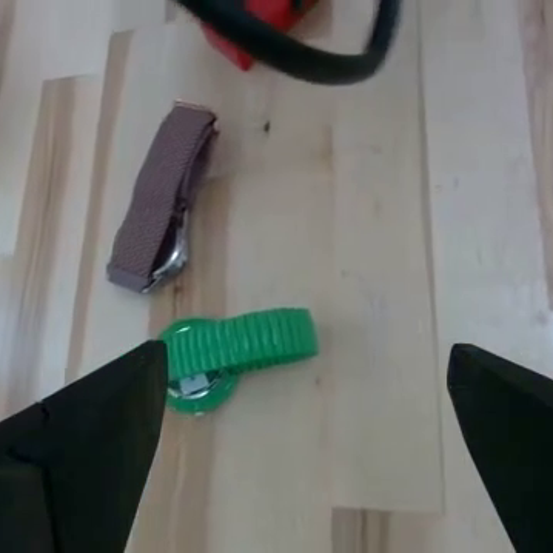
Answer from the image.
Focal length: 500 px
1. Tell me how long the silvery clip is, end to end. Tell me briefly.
It comes to about 9.4 cm.
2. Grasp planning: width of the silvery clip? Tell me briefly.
About 2.8 cm.
